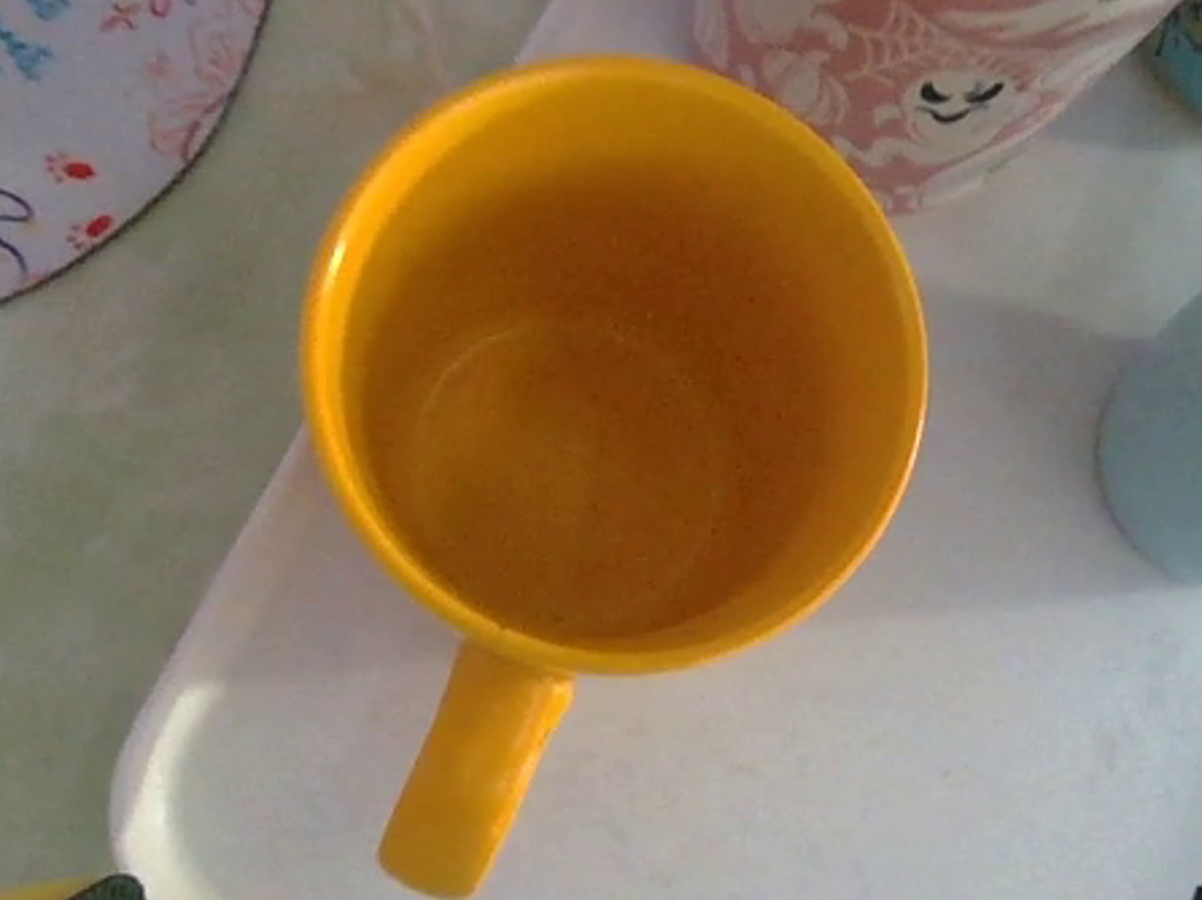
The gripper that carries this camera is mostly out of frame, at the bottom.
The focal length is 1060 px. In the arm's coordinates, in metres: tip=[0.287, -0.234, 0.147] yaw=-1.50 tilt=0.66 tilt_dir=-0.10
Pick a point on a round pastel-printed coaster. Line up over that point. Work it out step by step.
Round pastel-printed coaster: pixel (14, 60)
Where the gripper would land: (584, 762)
Error right in the picture: about -0.125 m
Error up in the picture: about 0.148 m
Picture right, in the arm's axes = (cos(yaw), sin(yaw)) = (cos(-1.50), sin(-1.50)) = (0.071, -0.997)
Picture up, in the arm's axes = (-sin(yaw), cos(yaw)) = (0.997, 0.071)
Move = error right * picture right + error up * picture up = -0.125 * (0.071, -0.997) + 0.148 * (0.997, 0.071) = (0.139, 0.135) m
New position = tip + move = (0.287, -0.234) + (0.139, 0.135) = (0.426, -0.099) m
Length of the move = sqrt(0.139^2 + 0.135^2) = 0.194 m
Lined up to begin with (within 0.02 m)? 0.194 >= 0.02, so no
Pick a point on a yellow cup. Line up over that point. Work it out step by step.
Yellow cup: pixel (621, 351)
Where the gripper would land: (584, 762)
Error right in the picture: about 0.006 m
Error up in the picture: about 0.087 m
Picture right, in the arm's axes = (cos(yaw), sin(yaw)) = (cos(-1.50), sin(-1.50)) = (0.071, -0.997)
Picture up, in the arm's axes = (-sin(yaw), cos(yaw)) = (0.997, 0.071)
Move = error right * picture right + error up * picture up = 0.006 * (0.071, -0.997) + 0.087 * (0.997, 0.071) = (0.087, 0.000) m
New position = tip + move = (0.287, -0.234) + (0.087, 0.000) = (0.374, -0.234) m
Length of the move = sqrt(0.087^2 + 0.000^2) = 0.087 m
Lined up to begin with (within 0.02 m)? 0.087 >= 0.02, so no
